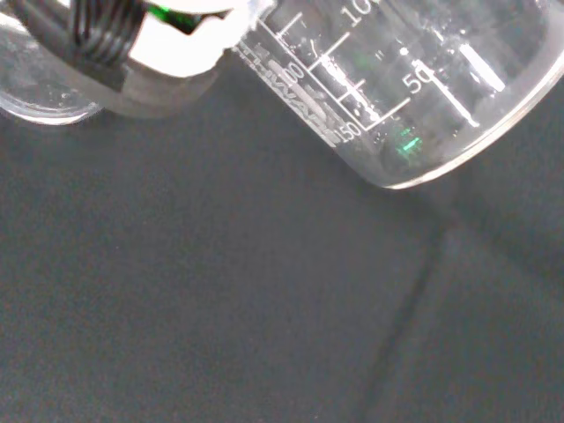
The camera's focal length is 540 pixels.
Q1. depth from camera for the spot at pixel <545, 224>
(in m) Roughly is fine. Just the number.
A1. 0.37

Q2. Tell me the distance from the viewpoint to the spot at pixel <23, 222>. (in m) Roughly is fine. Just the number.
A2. 0.24

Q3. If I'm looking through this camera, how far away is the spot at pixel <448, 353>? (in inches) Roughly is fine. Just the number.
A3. 12

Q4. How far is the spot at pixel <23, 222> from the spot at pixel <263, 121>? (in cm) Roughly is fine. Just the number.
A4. 13

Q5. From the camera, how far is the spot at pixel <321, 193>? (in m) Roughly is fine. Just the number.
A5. 0.30

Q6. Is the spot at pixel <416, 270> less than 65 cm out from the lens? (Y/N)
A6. Y

